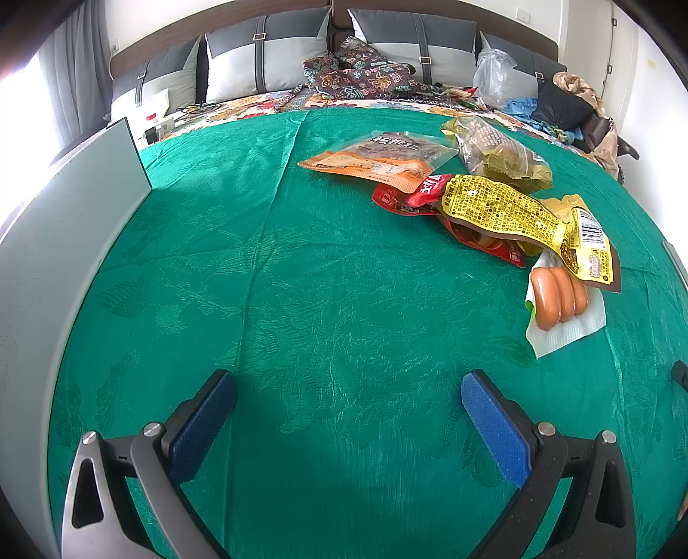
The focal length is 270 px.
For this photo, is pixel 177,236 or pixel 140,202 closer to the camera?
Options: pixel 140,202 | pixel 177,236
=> pixel 177,236
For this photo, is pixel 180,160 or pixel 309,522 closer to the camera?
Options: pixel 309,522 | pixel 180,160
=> pixel 309,522
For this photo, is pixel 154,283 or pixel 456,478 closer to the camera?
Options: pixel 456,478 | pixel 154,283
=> pixel 456,478
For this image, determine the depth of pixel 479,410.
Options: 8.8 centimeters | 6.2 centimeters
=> 8.8 centimeters
